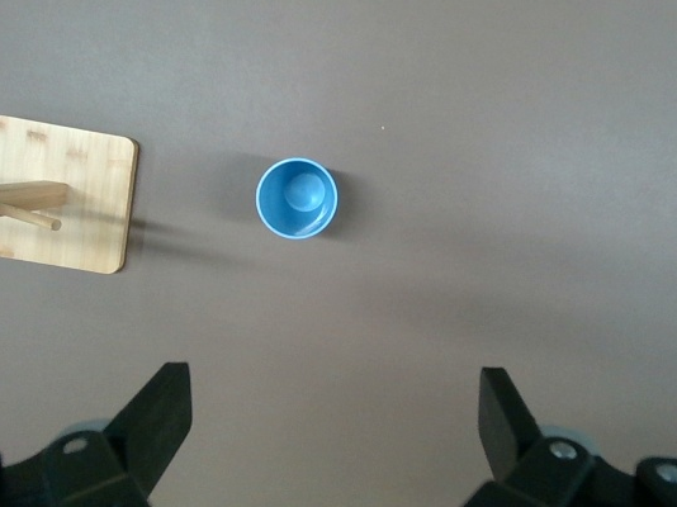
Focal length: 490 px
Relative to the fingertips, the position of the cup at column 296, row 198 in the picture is higher.
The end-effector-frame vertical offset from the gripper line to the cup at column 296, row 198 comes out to 3.7cm up.
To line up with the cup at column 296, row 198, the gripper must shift left.
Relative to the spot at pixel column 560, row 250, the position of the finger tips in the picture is lower.
